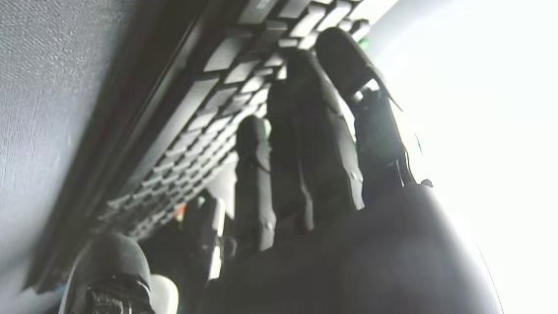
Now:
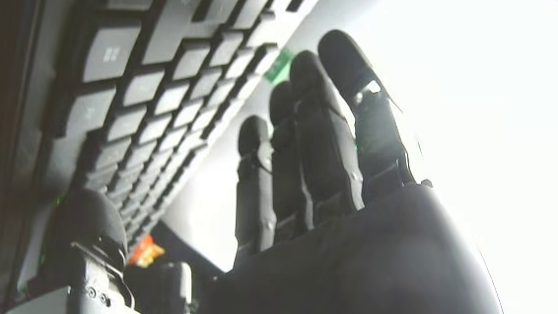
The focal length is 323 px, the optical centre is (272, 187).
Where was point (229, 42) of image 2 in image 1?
[339, 10]
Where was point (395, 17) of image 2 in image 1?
[472, 15]
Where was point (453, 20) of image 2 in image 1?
[532, 26]
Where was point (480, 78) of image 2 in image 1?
[548, 89]
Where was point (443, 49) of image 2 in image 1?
[515, 54]
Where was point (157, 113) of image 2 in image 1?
[265, 66]
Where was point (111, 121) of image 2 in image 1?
[234, 66]
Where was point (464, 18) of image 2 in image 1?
[543, 25]
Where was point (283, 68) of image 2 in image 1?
hidden
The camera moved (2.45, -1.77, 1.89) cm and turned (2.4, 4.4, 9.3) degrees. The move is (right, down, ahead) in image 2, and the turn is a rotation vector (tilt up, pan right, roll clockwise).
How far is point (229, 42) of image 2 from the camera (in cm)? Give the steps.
In image 1: (339, 10)
Lens distortion: small
With the camera's turn undone = (339, 10) rotated by (-2.4, -4.4, -9.3) degrees = (285, 23)
Disparity in x = 285 − 229 = 56 px
Pixels from centre = 285 − 272 = 13 px
Depth = (focal length × move right − pixels from centre × move ahead) / disparity = (323 × 2.45 − 13 × 1.89) / 56 = (791.35 − 24.57) / 56 = 766.78 / 56 = 13.7 cm
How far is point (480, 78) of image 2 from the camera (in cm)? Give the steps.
In image 1: (548, 89)
Lens distortion: small
With the camera's turn undone = (548, 89) rotated by (-2.4, -4.4, -9.3) degrees = (488, 70)
Disparity in x = 488 − 480 = 8 px, too small to triangulate
Estimated depth ≈ 38.3 cm
